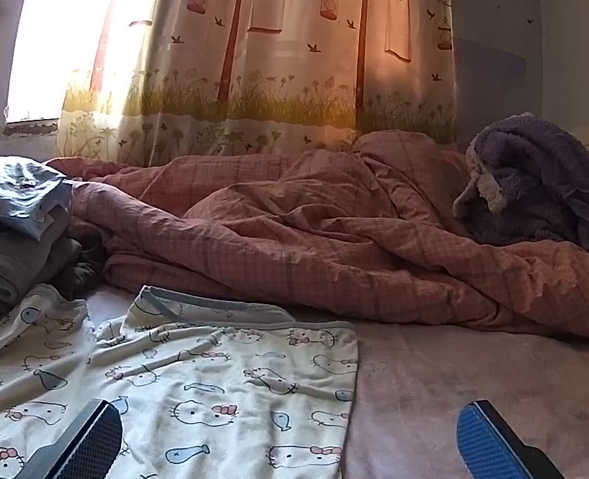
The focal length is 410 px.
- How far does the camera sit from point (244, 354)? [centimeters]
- Roughly 38.7 cm.
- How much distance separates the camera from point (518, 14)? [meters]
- It's roughly 1.441 m from the lens.
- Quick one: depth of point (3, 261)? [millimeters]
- 346 mm.
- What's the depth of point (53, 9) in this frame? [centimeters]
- Looks like 123.1 cm.
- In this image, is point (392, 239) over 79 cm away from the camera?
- No
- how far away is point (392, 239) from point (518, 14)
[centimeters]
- ~158.8 cm
